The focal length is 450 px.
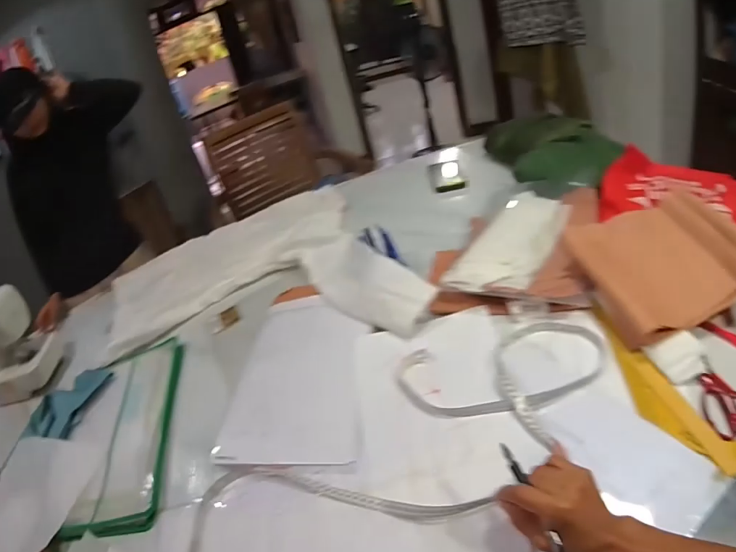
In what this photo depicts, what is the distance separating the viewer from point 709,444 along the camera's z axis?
0.362 m

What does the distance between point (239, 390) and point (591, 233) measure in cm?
61.2

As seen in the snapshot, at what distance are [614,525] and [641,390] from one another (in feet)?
0.695

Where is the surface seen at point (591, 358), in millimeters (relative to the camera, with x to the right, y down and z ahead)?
(289, 103, 520)

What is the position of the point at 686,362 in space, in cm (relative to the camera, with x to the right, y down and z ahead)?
(39.8, 10.0, 44.9)

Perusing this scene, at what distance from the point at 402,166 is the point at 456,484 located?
0.925 m

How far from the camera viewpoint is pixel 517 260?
2.174 ft

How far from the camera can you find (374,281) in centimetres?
67.0

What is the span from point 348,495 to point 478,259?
40.5cm

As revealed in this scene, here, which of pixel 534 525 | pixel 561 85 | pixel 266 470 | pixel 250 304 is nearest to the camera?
pixel 534 525

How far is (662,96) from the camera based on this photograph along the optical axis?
5.230 ft

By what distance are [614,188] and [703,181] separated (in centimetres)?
22.4

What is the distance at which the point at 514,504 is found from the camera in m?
0.332

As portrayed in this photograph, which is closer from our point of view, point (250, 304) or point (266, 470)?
point (266, 470)

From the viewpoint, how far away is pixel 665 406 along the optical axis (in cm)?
42.7

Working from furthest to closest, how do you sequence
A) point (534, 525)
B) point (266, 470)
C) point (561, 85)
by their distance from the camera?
point (561, 85), point (266, 470), point (534, 525)

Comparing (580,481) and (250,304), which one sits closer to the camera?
(580,481)

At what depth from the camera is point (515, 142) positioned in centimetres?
100.3

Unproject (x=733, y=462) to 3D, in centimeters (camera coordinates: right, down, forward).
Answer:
(39.6, 19.5, 33.3)

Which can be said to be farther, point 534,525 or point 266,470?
point 266,470

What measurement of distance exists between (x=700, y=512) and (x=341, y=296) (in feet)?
2.002

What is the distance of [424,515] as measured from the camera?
16.47 inches

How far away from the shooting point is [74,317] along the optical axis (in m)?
1.079
